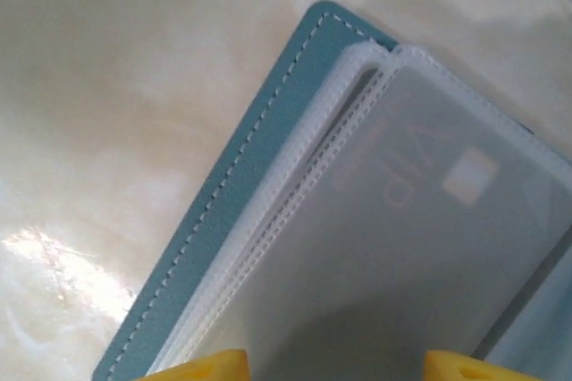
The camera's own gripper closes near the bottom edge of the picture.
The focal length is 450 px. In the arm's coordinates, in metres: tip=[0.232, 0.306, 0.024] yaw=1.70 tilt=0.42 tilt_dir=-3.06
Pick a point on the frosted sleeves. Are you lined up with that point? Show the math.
Frosted sleeves: at (312, 181)
Going straight down, the gripper lands at: (336, 366)
Gap right in the picture ≈ -0.005 m
Gap up in the picture ≈ 0.040 m
Picture right, in the arm's axes = (cos(yaw), sin(yaw)) = (cos(1.70), sin(1.70)) = (-0.129, 0.992)
Picture up, in the arm's axes = (-sin(yaw), cos(yaw)) = (-0.992, -0.129)
Move = gap right * picture right + gap up * picture up = -0.005 * (-0.129, 0.992) + 0.040 * (-0.992, -0.129) = (-0.039, -0.010) m
Goal = tip + move = (0.232, 0.306) + (-0.039, -0.010) = (0.193, 0.296) m
Distance to move = sqrt((-0.039)^2 + (-0.010)^2) = 0.040 m
Lined up (within 0.02 m)? 0.040 >= 0.02, so no
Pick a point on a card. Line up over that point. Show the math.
Card: at (425, 222)
Going straight down, the gripper lands at: (336, 366)
Gap right in the picture ≈ 0.019 m
Gap up in the picture ≈ 0.031 m
Picture right, in the arm's axes = (cos(yaw), sin(yaw)) = (cos(1.70), sin(1.70)) = (-0.129, 0.992)
Picture up, in the arm's axes = (-sin(yaw), cos(yaw)) = (-0.992, -0.129)
Move = gap right * picture right + gap up * picture up = 0.019 * (-0.129, 0.992) + 0.031 * (-0.992, -0.129) = (-0.033, 0.015) m
Goal = tip + move = (0.232, 0.306) + (-0.033, 0.015) = (0.199, 0.321) m
Distance to move = sqrt((-0.033)^2 + 0.015^2) = 0.036 m
Lined up to begin with (within 0.02 m)? 0.036 >= 0.02, so no
